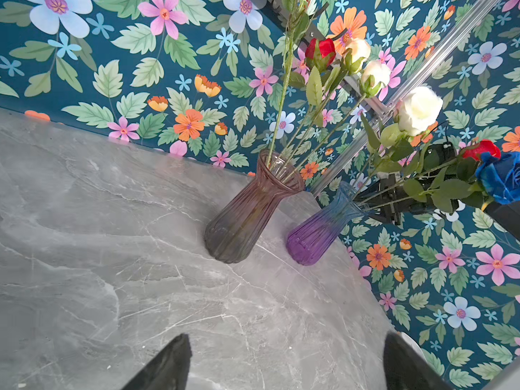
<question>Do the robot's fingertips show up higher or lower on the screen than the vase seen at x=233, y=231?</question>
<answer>Lower</answer>
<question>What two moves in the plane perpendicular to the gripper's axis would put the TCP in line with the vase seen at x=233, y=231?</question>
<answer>Left by 0.110m, then down by 0.146m</answer>
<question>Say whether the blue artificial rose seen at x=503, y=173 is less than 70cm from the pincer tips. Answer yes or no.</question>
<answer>Yes</answer>
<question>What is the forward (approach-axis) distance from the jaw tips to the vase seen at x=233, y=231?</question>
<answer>~0.323m</answer>
